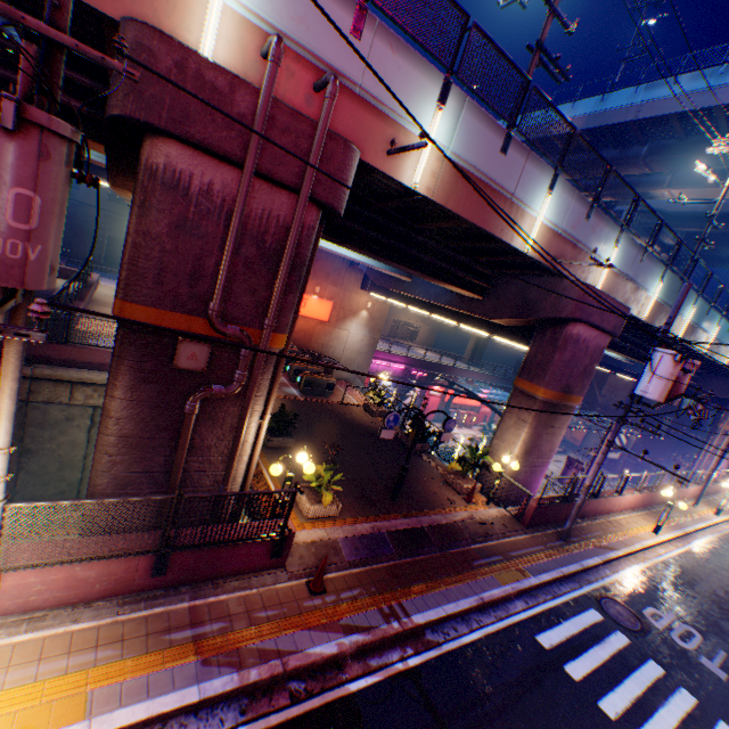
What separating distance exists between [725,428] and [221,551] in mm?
43754

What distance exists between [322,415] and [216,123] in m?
13.4

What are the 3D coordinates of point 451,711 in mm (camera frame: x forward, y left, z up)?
(6785, -1622, -6457)

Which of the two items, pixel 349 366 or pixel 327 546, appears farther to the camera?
pixel 349 366

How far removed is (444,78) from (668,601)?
17.6m

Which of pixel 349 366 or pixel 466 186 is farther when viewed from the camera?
pixel 349 366

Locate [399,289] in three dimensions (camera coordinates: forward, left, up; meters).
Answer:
(21.84, -2.08, 4.47)

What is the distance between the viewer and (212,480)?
27.7 ft

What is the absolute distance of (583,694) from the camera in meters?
8.02

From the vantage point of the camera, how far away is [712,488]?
27.5 metres

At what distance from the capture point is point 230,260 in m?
6.75

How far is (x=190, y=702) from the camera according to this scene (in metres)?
5.50

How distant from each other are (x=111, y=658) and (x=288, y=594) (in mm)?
3177

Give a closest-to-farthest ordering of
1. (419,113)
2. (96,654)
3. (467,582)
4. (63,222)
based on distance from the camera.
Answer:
(63,222), (96,654), (419,113), (467,582)

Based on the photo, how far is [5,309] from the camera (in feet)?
12.2

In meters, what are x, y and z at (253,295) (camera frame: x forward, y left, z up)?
(7.45, 2.27, 1.41)

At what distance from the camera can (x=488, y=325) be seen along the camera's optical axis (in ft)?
59.0

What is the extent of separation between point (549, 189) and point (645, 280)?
28.6 ft

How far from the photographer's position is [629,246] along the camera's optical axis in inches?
592

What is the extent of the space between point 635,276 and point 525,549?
1258 cm

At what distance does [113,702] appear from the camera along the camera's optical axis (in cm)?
521

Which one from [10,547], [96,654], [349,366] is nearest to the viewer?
[10,547]

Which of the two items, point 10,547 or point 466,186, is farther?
point 466,186
